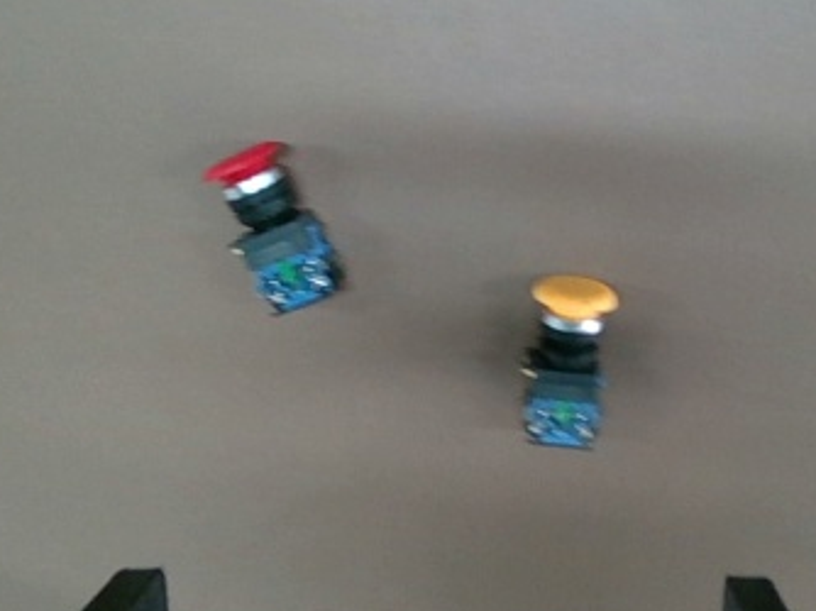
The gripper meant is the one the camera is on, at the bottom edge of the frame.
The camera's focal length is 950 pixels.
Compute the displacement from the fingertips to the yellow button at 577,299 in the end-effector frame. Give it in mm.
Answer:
right 43, then up 5, then forward 291
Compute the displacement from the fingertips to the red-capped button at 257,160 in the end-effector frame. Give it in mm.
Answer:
left 106, then up 72, then forward 285
